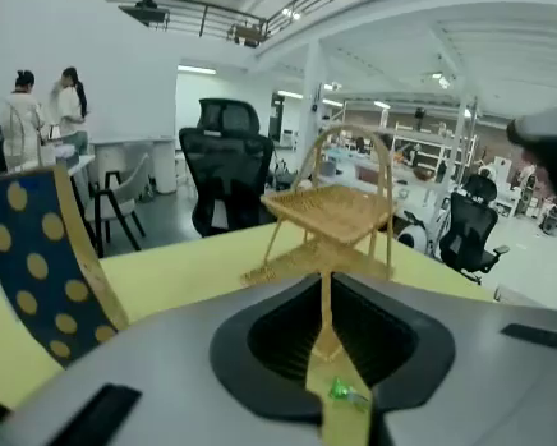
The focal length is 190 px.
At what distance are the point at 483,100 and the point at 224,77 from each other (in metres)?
6.88

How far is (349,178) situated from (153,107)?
10.088ft

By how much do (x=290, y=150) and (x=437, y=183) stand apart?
18.821 ft

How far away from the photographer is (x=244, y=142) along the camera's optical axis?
2.763ft

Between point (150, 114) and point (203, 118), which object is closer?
point (203, 118)

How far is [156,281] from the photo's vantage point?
1.339ft

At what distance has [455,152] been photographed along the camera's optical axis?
1.05m

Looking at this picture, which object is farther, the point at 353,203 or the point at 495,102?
the point at 495,102

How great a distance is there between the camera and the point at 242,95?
15.917 feet

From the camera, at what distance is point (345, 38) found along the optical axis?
5.657ft

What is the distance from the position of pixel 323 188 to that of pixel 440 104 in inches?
88.59

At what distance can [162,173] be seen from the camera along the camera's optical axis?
2493 millimetres

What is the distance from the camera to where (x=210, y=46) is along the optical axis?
307.0 centimetres

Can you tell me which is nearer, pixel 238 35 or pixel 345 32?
pixel 345 32

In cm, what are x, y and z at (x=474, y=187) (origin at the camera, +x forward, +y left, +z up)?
(103.6, -154.8, 21.4)

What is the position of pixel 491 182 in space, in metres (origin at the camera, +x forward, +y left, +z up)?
(0.898, -1.594, 0.230)

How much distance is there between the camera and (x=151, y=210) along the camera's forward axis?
7.165ft
